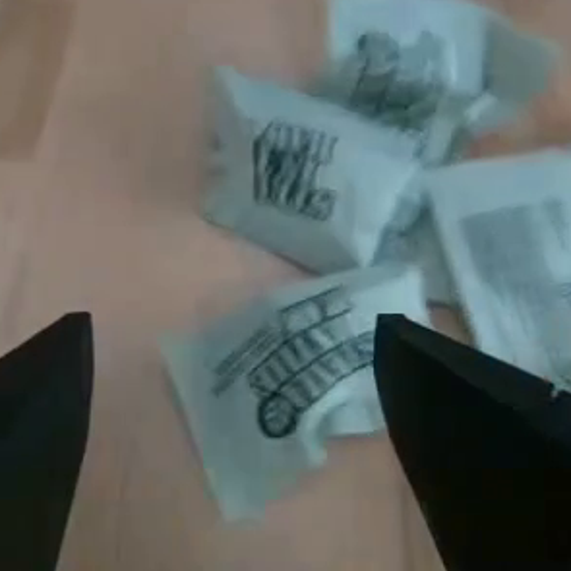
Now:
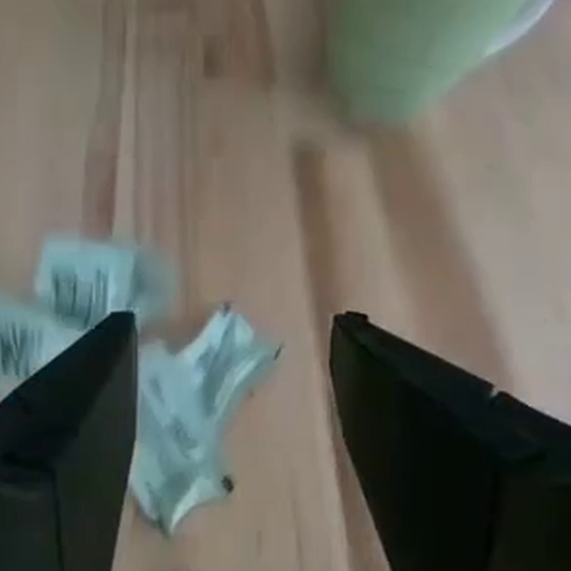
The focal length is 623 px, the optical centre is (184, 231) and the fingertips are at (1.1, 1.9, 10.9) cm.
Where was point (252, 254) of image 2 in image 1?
out of view
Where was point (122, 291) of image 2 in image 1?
[471, 65]
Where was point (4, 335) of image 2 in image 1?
[275, 141]
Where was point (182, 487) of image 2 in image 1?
out of view
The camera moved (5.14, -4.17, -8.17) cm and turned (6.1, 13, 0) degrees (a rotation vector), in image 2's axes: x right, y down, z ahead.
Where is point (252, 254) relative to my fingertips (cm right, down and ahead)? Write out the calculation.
Same point in image 1: out of view, so can't triangulate
Depth ≈ 28.0 cm
Right of the camera = (x − centre x) × depth ÷ focal length = (252 − 184) × 28.0 ÷ 623 = 3.1 cm
Down from the camera = (y − centre y) × depth ÷ focal length = (254 − 231) × 28.0 ÷ 623 = 1.0 cm
From the fingertips = (right, down, depth) − fingertips = (3.1, 1.0, 28.0) − (1.1, 1.9, 10.9) = (2.0, -0.9, 17.1) cm
Is that point where the fingertips would close? no
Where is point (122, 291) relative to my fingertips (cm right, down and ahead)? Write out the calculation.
Same point in image 1: (471, 65)
Lens distortion: small
Without the rotation = (471, 65) rotated by (-6.1, -13, 0) degrees = (309, 144)
Disparity in x = 309 − 122 = 187 px
Pixels from centre = 309 − 184 = 125 px
Depth = (focal length × move right − pixels from centre × move ahead) ÷ disparity = (623 × 5.14 − 125 × (-8.17)) ÷ 187 = (3202.22 − (-1021.25)) ÷ 187 = 4223.47 ÷ 187 = 22.6 cm
Right of the camera = (x − centre x) × depth ÷ focal length = (122 − 184) × 22.6 ÷ 623 = -2.2 cm
Down from the camera = (y − centre y) × depth ÷ focal length = (291 − 231) × 22.6 ÷ 623 = 2.2 cm
From the fingertips = (right, down, depth) − fingertips = (-2.2, 2.2, 22.6) − (1.1, 1.9, 10.9) = (-3.3, 0.3, 11.7) cm
Is that point where the fingertips would close? no
